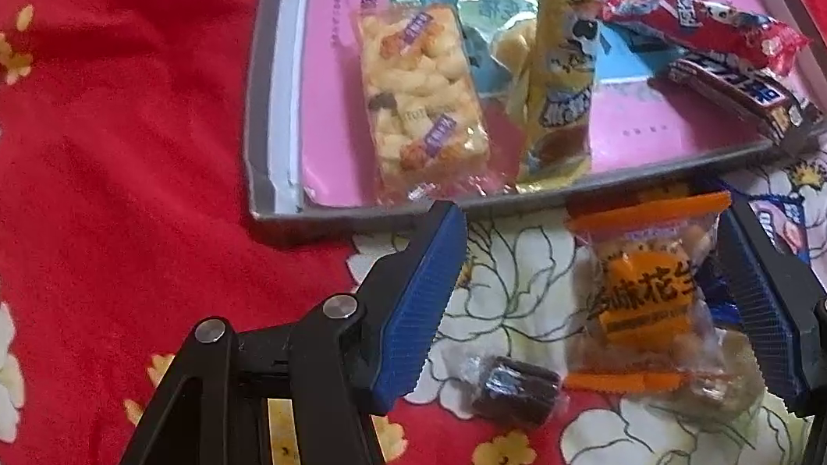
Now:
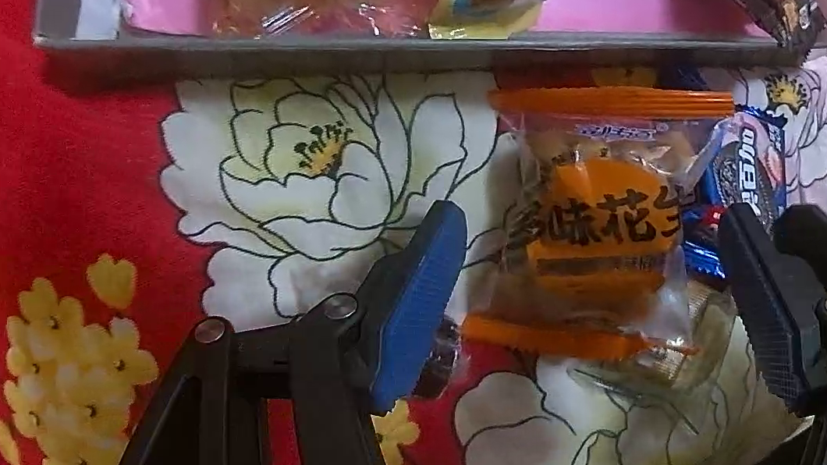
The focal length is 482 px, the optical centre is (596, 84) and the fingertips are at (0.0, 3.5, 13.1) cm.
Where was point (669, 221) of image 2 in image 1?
[686, 284]
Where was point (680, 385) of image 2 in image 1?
[729, 407]
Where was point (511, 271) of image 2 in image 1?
[592, 335]
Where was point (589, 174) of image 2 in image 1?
[632, 262]
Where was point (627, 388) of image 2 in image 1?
[691, 415]
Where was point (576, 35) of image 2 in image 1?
[618, 172]
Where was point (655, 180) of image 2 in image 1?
[674, 259]
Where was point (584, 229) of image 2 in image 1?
[633, 298]
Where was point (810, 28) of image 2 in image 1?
[802, 123]
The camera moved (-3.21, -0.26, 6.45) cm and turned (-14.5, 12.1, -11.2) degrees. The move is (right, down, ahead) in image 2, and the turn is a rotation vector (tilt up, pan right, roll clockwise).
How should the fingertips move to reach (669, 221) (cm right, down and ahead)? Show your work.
Match in image 1: (686, 284)
Lens distortion: small
Without the rotation = (686, 284) rotated by (14.5, -12.1, 11.2) degrees = (555, 154)
Parallax in x = 555 − 669 = -114 px
Pixels from centre = 555 − 596 = -41 px
Depth = (focal length × move right − pixels from centre × move ahead) ÷ parallax = (482 × (-3.21) − (-41) × 6.45) ÷ (-114) = (-1547.22 − (-264.45)) ÷ (-114) = -1282.77 ÷ (-114) = 11.3 cm
Right of the camera = (x − centre x) × depth ÷ focal length = (669 − 596) × 11.3 ÷ 482 = 1.7 cm
Down from the camera = (y − centre y) × depth ÷ focal length = (221 − 84) × 11.3 ÷ 482 = 3.2 cm
From the fingertips = (right, down, depth) − fingertips = (1.7, 3.2, 11.3) − (0.0, 3.5, 13.1) = (1.7, -0.3, -1.8) cm
Is that point where the fingertips would close? yes
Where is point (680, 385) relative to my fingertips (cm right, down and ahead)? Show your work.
Match in image 1: (729, 407)
Lens distortion: too large to triangulate
Depth by eye ≈ 12.9 cm
Right of the camera ≈ 2.7 cm
Down from the camera ≈ 9.5 cm
From the fingertips = (right, down, depth) − fingertips = (2.7, 9.5, 12.9) − (0.0, 3.5, 13.1) = (2.7, 6.0, -0.2) cm
Is that point where the fingertips would close? no
